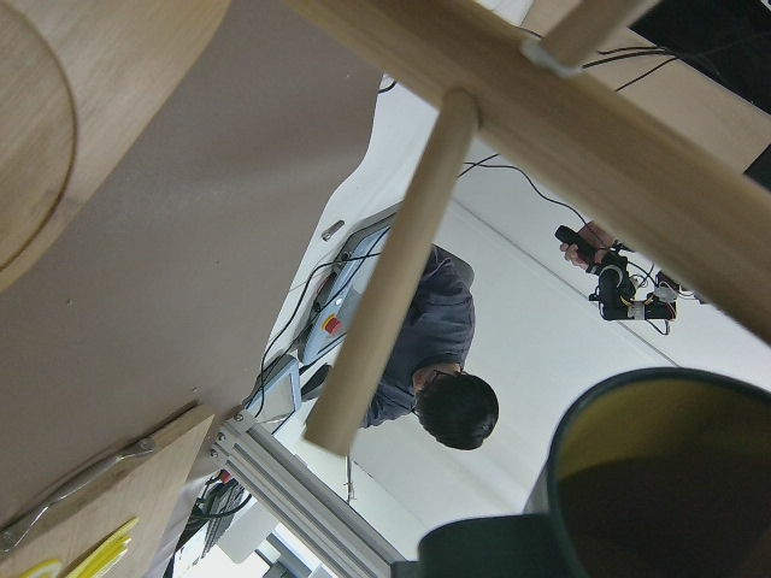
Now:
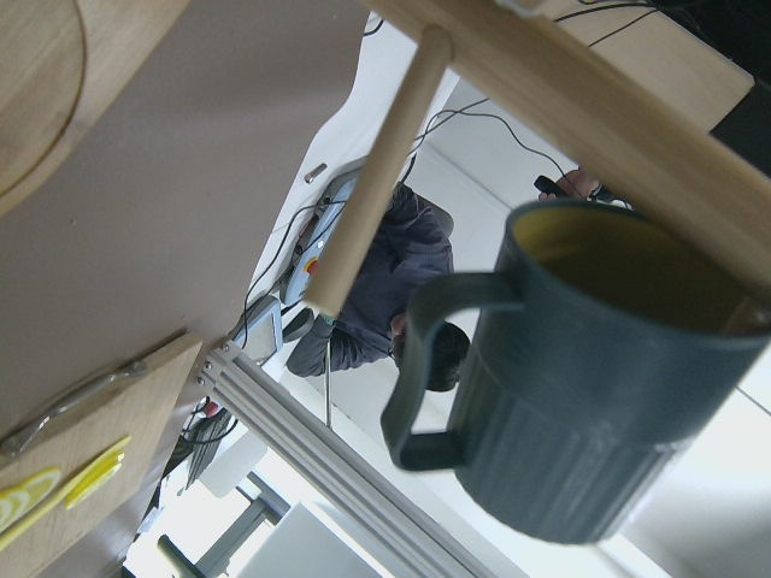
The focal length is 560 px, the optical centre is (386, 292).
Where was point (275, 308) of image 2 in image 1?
[293, 368]
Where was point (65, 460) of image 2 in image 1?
[66, 550]
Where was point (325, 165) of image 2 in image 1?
[343, 222]
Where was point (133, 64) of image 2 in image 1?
[129, 136]
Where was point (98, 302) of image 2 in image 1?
[99, 382]
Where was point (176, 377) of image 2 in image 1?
[186, 453]
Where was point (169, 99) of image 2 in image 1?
[172, 169]
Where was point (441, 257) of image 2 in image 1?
[462, 308]
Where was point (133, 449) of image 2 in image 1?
[140, 531]
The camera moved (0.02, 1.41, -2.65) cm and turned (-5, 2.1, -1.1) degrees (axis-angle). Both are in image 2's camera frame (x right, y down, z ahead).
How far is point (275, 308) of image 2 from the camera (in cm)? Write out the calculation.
Same point in image 1: (293, 368)
Lens distortion: small
With the camera's turn undone = (293, 368) rotated by (5, -2.1, 1.1) degrees = (272, 317)
Disparity in y = 317 − 308 = 9 px, too small to triangulate
Depth by eye ≈ 100.3 cm
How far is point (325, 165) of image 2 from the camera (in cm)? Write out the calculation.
Same point in image 1: (343, 222)
Lens distortion: small
With the camera's turn undone = (343, 222) rotated by (5, -2.1, 1.1) degrees = (323, 170)
Disparity in y = 170 − 165 = 5 px, too small to triangulate
Depth by eye ≈ 80.4 cm
